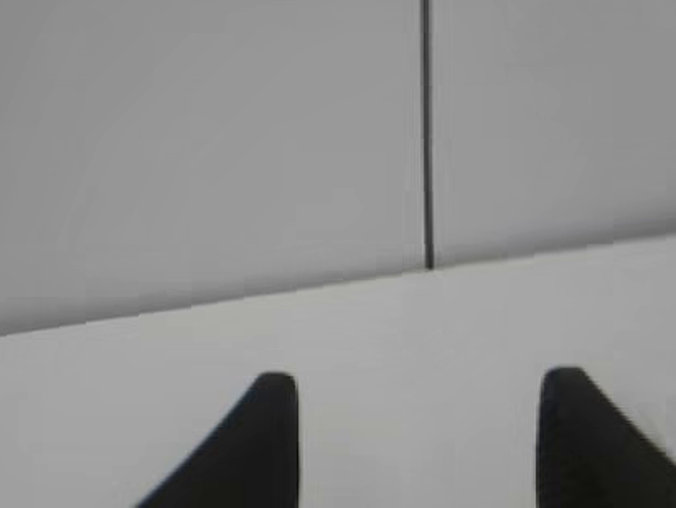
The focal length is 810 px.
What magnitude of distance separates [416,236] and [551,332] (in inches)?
5.57

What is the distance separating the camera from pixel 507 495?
0.356 m

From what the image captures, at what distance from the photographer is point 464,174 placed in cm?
53.9

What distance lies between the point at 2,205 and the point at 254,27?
181mm

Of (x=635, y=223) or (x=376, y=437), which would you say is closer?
(x=376, y=437)

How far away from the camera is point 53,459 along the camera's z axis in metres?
0.416

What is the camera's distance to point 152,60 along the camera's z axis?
0.455 m

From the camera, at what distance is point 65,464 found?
0.412 metres

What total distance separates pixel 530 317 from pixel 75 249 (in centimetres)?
27.7

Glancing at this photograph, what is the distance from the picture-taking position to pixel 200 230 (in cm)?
52.0

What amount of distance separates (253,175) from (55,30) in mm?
137

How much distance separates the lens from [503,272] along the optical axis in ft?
1.554

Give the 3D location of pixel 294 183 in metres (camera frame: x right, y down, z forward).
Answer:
(-0.028, -0.044, 0.513)

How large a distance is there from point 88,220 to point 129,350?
8.8 cm

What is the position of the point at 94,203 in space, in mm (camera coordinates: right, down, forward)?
(-145, -31, 499)

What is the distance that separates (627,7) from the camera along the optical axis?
48.3 centimetres

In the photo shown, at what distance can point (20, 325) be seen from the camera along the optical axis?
53.4 cm

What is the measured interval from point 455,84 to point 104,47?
205 mm

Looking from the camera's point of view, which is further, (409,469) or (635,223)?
(635,223)

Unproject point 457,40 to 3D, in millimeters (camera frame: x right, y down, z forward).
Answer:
(72, -128, 475)
